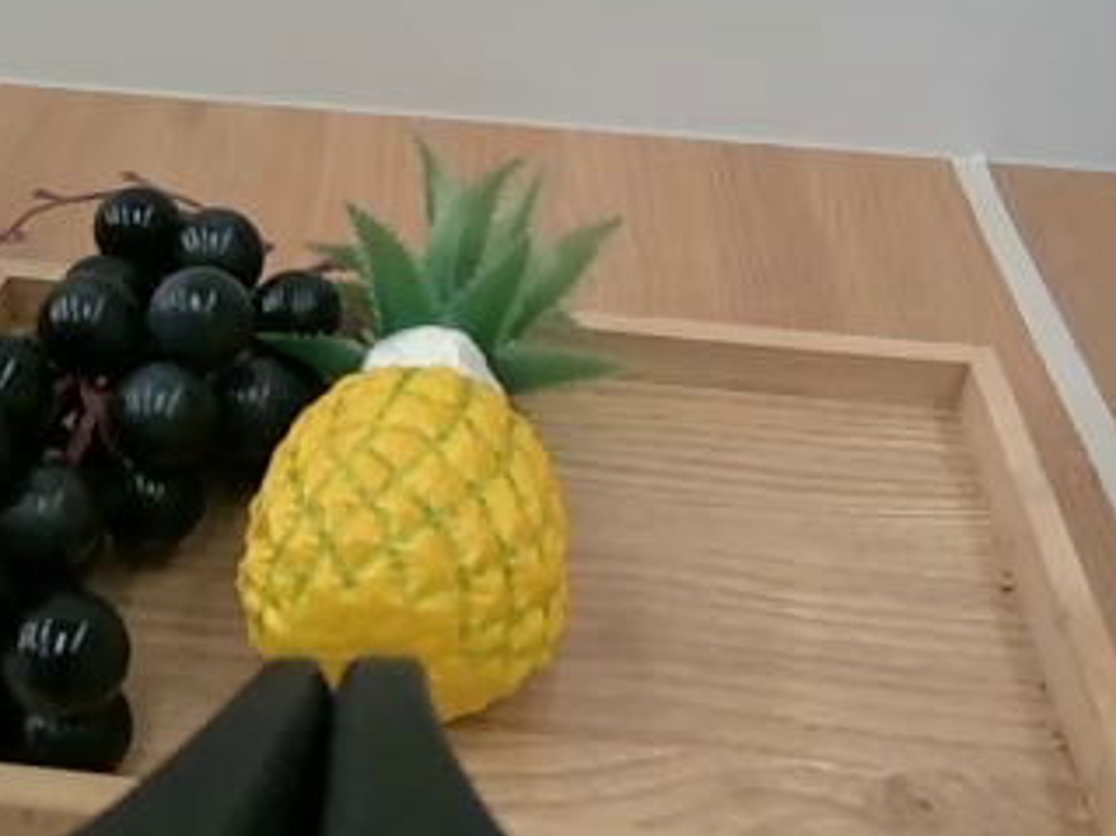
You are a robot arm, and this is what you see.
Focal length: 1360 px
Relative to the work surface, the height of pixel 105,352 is 5 cm.
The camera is 22 cm above the work surface.
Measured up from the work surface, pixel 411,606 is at 5 cm.
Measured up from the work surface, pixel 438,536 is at 6 cm.
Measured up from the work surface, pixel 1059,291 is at 0 cm.
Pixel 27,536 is 5 cm above the work surface.
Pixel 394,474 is 6 cm above the work surface.
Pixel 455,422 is 6 cm above the work surface.
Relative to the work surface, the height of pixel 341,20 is 3 cm.
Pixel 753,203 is 0 cm above the work surface.
